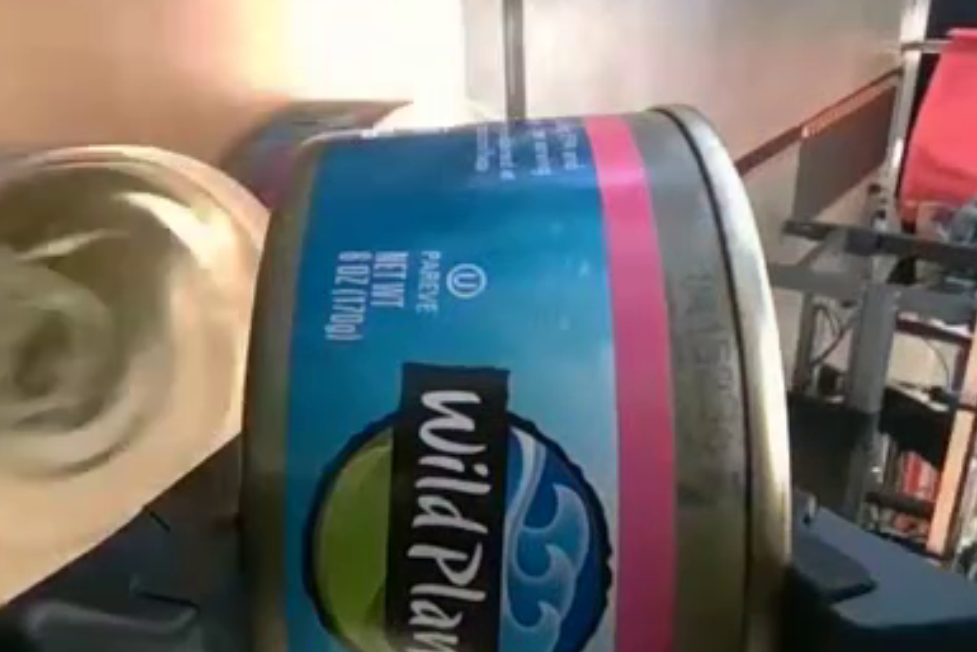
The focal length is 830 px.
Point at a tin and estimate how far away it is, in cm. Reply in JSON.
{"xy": [516, 455], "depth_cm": 6.9}
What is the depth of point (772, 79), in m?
2.826
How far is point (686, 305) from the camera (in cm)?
7.1
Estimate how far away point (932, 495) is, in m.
2.920
